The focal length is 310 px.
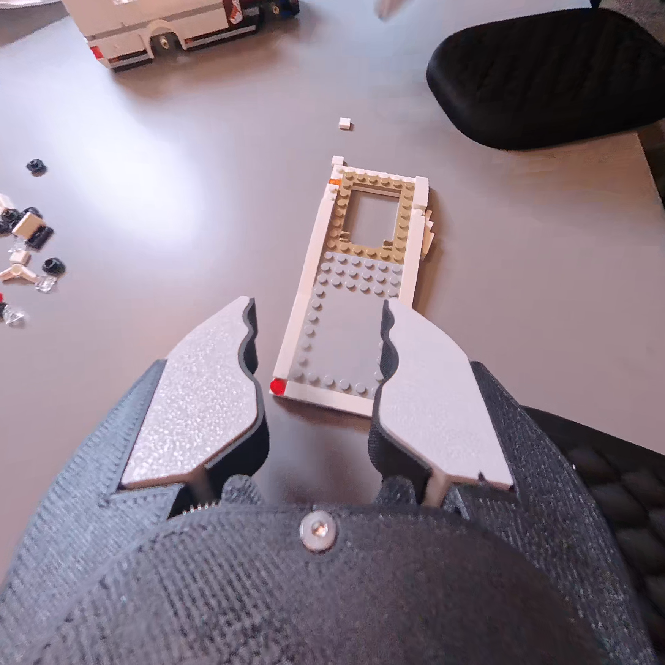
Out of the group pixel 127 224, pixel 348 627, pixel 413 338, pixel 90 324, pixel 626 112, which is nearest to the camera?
pixel 348 627

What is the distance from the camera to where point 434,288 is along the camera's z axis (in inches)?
7.21

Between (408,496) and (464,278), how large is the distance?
0.155m

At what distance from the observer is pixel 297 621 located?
4.2cm

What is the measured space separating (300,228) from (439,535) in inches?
7.06

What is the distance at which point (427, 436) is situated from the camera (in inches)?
2.82

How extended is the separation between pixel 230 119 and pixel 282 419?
228mm

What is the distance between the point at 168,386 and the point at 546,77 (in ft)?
1.038

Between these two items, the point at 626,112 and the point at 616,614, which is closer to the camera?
the point at 616,614

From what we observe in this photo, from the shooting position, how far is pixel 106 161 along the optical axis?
20.9cm

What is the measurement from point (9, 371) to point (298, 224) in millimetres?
180

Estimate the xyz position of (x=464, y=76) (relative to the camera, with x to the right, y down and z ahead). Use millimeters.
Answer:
(97, -192, 224)

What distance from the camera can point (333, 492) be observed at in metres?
0.144

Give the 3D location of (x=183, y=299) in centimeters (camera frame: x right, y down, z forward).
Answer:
(-8.8, -2.0, 17.5)

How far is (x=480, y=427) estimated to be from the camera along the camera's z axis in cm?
7.4

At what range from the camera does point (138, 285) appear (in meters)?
0.177

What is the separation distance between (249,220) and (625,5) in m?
0.389

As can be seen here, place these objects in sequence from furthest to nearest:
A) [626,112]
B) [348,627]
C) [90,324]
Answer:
[626,112] > [90,324] > [348,627]

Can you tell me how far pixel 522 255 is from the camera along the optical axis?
0.193 m

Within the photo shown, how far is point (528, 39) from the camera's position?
0.783 ft

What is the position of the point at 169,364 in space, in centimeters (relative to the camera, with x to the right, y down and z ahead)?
(-4.8, 0.9, 8.8)

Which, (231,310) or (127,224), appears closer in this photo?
(231,310)

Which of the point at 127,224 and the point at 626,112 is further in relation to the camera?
the point at 626,112
